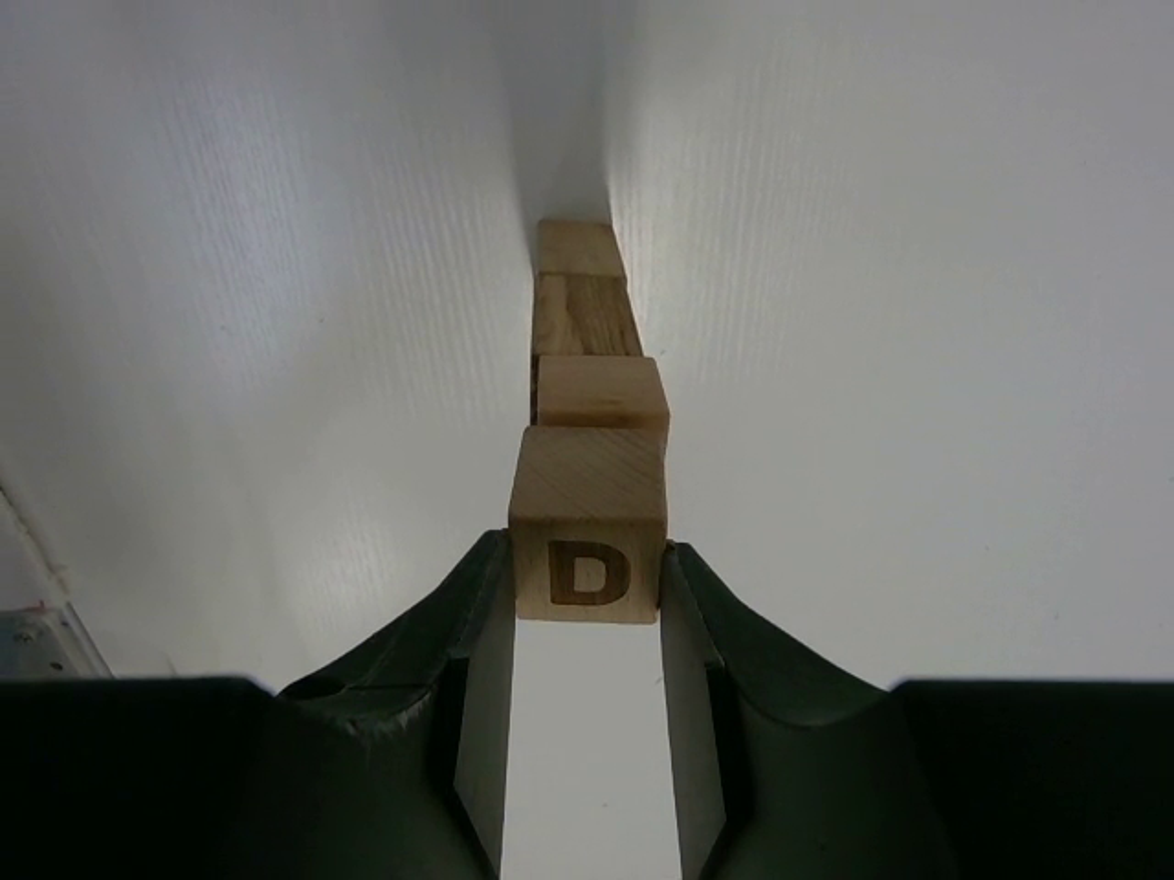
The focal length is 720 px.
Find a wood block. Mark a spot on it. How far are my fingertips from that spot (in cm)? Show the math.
Where the fingertips would meet: at (587, 554), depth ≈ 14.9 cm
Wood block: at (589, 508), depth ≈ 13.4 cm
Ahead = object depth − fingertip depth = 13.4 − 14.9 = -1.5 cm
Right of the fingertips ≈ 0.1 cm
Down from the fingertips ≈ -1.0 cm
Straight-line distance = √(ahead² + right² + down²) = √((-1.5)² + 0.1² + (-1.0)²) = 1.8 cm
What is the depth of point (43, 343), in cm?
29.6
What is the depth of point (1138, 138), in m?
0.277
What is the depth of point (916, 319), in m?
0.315
